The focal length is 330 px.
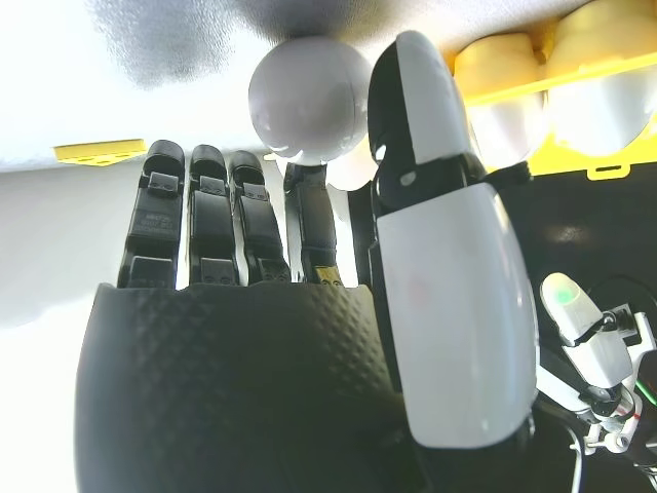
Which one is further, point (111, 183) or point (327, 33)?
point (111, 183)

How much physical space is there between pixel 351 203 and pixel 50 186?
368 millimetres

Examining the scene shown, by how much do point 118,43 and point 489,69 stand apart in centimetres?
14.7

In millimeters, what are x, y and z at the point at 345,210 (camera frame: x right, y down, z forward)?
(23, -83, 500)

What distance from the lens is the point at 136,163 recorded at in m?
0.34

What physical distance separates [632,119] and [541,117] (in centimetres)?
3.5

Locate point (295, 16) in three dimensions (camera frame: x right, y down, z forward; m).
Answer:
(-0.012, -0.087, 0.111)

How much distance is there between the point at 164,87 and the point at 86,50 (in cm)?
4.6

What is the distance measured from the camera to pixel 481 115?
145mm

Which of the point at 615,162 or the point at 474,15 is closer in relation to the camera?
the point at 474,15

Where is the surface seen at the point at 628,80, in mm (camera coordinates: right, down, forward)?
(110, -68, 112)

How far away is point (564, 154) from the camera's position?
24.4 cm

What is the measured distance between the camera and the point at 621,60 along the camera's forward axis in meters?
0.10

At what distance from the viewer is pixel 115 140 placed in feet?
0.75

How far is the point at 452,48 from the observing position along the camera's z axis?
0.492ft

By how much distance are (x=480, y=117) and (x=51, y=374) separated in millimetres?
377

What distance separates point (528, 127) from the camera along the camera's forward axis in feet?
0.48

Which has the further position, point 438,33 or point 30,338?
point 30,338

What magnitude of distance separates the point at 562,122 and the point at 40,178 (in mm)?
390

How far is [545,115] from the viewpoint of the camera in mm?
146

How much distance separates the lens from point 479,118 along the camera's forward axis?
0.15m
